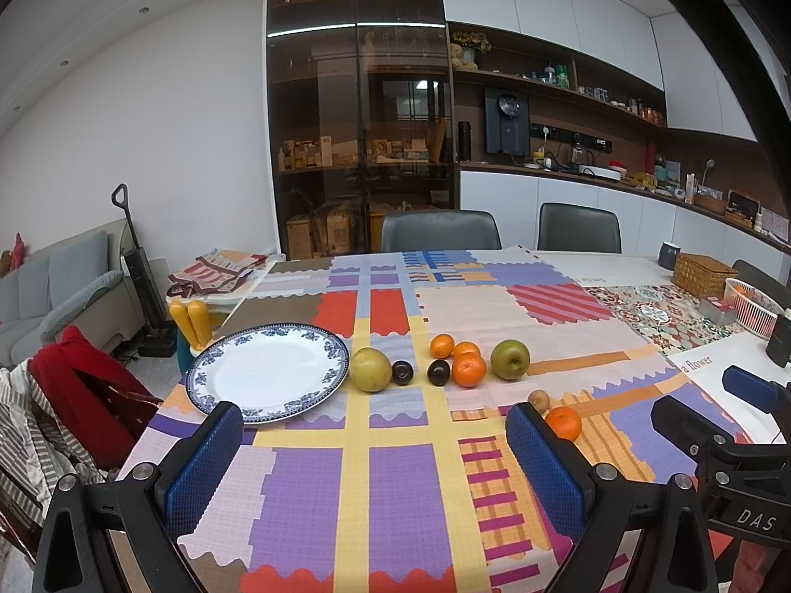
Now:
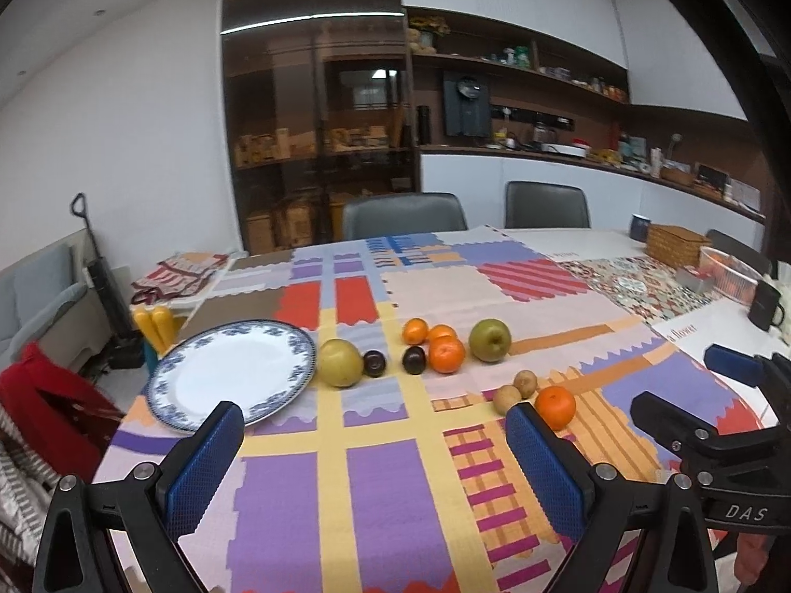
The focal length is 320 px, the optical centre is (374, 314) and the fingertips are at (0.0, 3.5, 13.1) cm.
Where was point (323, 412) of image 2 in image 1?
[351, 414]
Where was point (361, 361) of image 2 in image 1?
[390, 369]
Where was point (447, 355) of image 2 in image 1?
[469, 370]
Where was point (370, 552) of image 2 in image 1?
[380, 541]
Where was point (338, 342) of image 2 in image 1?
[371, 351]
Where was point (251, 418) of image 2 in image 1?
[284, 413]
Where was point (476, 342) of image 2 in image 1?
[497, 360]
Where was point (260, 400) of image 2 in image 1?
[294, 398]
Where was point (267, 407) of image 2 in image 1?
[301, 405]
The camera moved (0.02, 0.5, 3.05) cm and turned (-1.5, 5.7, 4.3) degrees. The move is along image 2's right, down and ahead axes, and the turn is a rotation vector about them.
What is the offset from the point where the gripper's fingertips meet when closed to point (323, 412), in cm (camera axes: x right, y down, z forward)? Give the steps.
Same point in image 1: (351, 414)
Lens distortion: small
Without the rotation = (351, 414) rotated by (1.5, -5.7, -4.3) degrees = (326, 409)
Disparity in x = 326 - 323 = 3 px, too small to triangulate
Depth ≈ 29.7 cm
Right of the camera ≈ -5.0 cm
Down from the camera ≈ 9.6 cm
From the fingertips = (right, down, depth) - fingertips = (-5.0, 9.6, 29.7) - (0.0, 3.5, 13.1) = (-5.0, 6.1, 16.6) cm
Between the fingers? no
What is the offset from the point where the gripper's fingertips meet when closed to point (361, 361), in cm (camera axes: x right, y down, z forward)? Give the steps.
Same point in image 1: (390, 369)
Lens distortion: small
Without the rotation = (390, 369) rotated by (1.5, -5.7, -4.3) degrees = (362, 360)
Disparity in x = 362 - 361 = 1 px, too small to triangulate
Depth ≈ 32.5 cm
Right of the camera = (x - centre x) × depth / focal length = (361 - 374) × 32.5 / 320 = -1.3 cm
Down from the camera = (y - centre y) × depth / focal length = (361 - 314) × 32.5 / 320 = 4.8 cm
From the fingertips = (right, down, depth) - fingertips = (-1.3, 4.8, 32.5) - (0.0, 3.5, 13.1) = (-1.3, 1.3, 19.4) cm
Between the fingers? no
